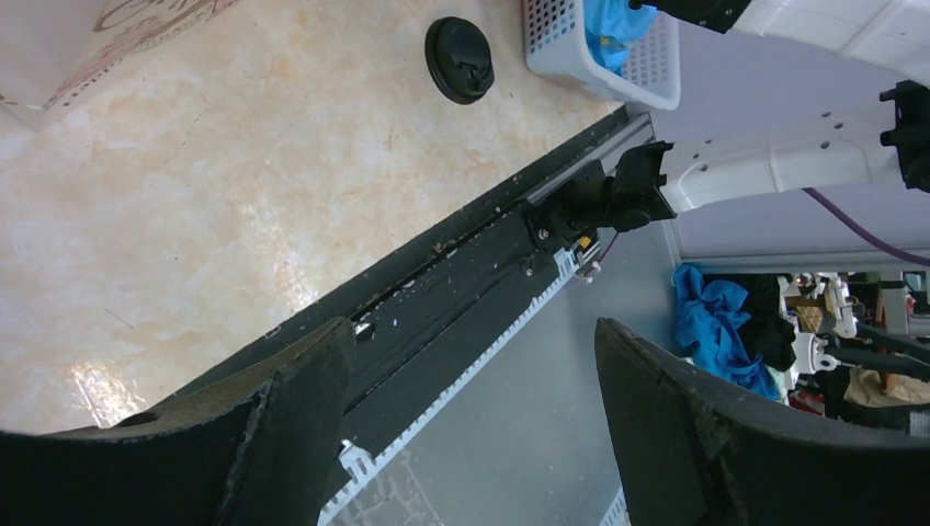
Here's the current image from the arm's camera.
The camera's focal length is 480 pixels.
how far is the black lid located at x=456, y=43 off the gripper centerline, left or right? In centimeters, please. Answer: left 1.7 cm
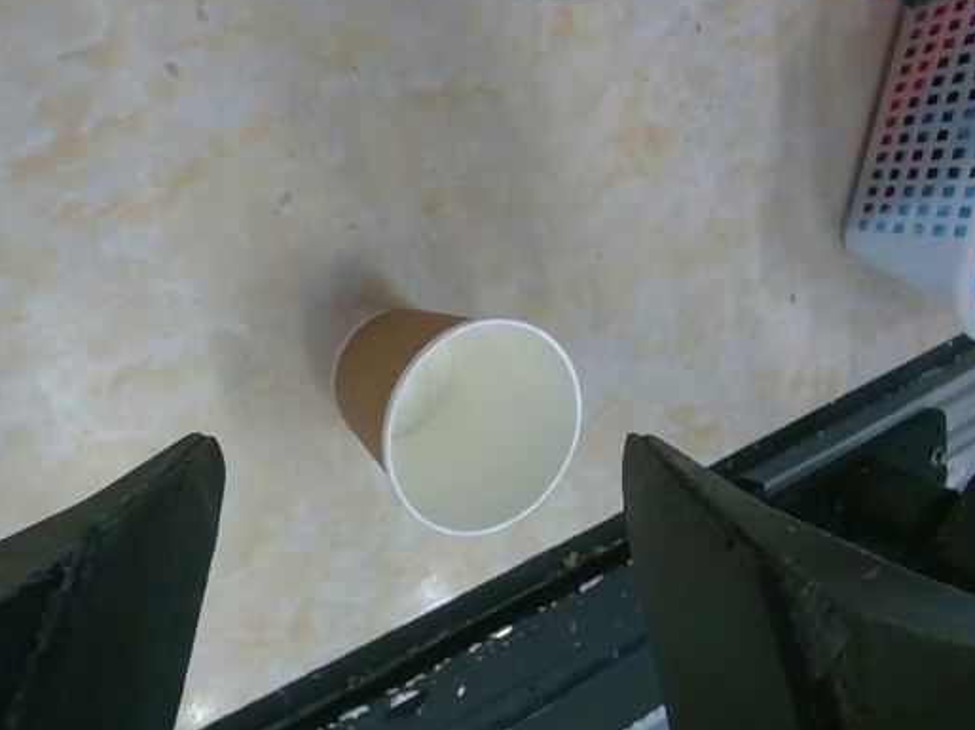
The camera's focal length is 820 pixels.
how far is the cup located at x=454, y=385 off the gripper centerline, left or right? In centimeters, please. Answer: right 1.7 cm
